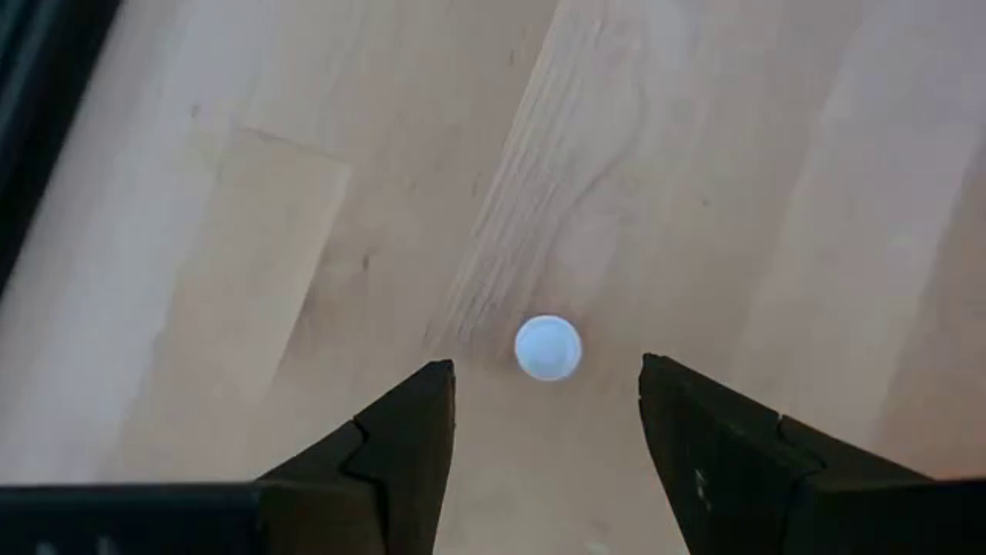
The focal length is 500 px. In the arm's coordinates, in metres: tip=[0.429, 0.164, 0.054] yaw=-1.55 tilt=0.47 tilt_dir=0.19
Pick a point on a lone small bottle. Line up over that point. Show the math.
Lone small bottle: at (549, 347)
Spot straight below the gripper: (543, 366)
Offset right in the picture ≈ 0.001 m
Offset up in the picture ≈ 0.004 m
Picture right, in the arm's axes = (cos(yaw), sin(yaw)) = (cos(-1.55), sin(-1.55)) = (0.021, -1.000)
Picture up, in the arm's axes = (-sin(yaw), cos(yaw)) = (1.000, 0.021)
Move = offset right · picture right + offset up · picture up = 0.001 · (0.021, -1.000) + 0.004 · (1.000, 0.021) = (0.004, -0.001) m
Goal = tip + move = (0.429, 0.164) + (0.004, -0.001) = (0.433, 0.163) m
Distance to move = √(0.004² + (-0.001)²) = 0.004 m
Lined up already (within 0.02 m)? 0.004 < 0.02, so yes
